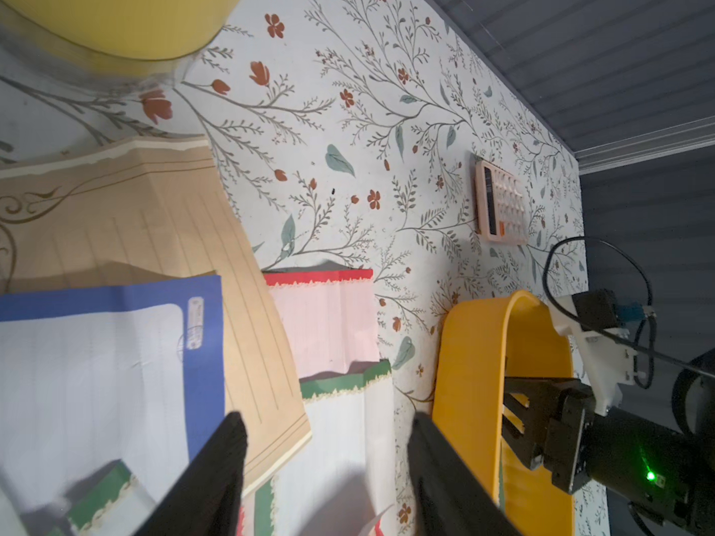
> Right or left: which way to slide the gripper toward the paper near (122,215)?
left
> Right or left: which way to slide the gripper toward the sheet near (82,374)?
left
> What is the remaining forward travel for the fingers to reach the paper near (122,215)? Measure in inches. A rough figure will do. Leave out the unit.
3
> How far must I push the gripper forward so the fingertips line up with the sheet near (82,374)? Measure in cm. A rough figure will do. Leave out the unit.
4
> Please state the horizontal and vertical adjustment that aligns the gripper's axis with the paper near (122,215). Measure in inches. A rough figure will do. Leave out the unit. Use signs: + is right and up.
(-4, 1)
